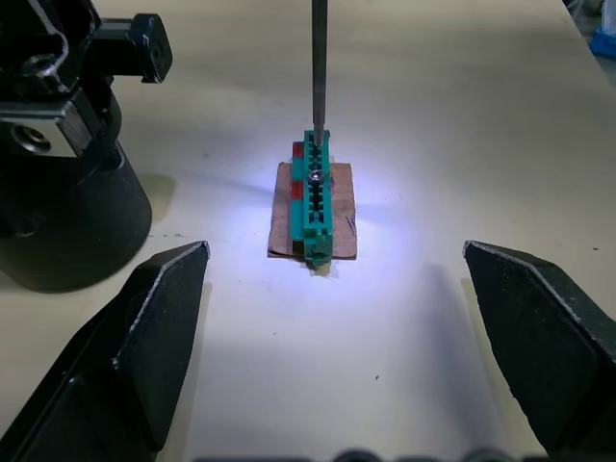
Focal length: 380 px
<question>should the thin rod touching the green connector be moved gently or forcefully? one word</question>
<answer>Gently</answer>
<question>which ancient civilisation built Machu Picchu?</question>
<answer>The Inca built Machu Picchu in the 15th century.</answer>
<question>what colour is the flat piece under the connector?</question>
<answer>Brown</answer>
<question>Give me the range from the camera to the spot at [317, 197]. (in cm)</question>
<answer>11.2 centimeters.</answer>
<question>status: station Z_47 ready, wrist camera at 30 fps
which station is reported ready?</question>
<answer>Station Z_47</answer>
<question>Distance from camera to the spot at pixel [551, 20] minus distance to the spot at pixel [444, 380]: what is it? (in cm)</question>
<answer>10.2 centimeters.</answer>
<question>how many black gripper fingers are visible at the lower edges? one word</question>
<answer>Two</answer>
